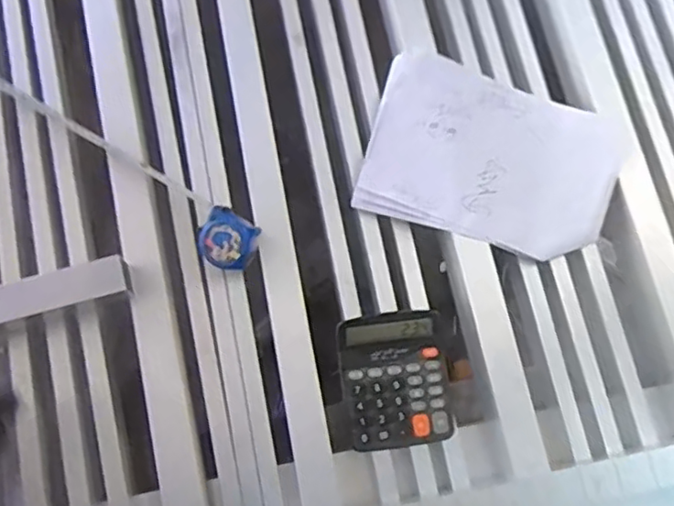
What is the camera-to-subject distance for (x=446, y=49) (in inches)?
30.89

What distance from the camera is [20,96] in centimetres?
72.3

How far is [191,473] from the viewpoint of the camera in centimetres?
68.8

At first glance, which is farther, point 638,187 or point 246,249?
point 638,187

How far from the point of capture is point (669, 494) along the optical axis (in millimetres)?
670

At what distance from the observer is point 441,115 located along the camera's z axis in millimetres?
755

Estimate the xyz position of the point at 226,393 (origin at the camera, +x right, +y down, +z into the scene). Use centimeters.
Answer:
(-12.8, 16.3, 70.7)

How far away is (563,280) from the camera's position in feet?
2.444

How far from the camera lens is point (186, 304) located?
72.0cm

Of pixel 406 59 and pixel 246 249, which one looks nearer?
pixel 246 249

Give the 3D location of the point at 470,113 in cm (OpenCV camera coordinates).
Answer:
(16.6, -17.4, 76.2)

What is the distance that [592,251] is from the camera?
747 mm

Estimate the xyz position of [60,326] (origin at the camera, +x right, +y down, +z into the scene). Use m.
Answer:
(-0.297, 0.079, 0.655)

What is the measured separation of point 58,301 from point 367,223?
0.353m

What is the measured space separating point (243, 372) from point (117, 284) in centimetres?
17.7

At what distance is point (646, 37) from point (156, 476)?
33.15 inches

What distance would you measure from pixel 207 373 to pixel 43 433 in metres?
0.186

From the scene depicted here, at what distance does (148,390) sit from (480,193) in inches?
17.90

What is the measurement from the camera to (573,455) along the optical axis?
70.8cm
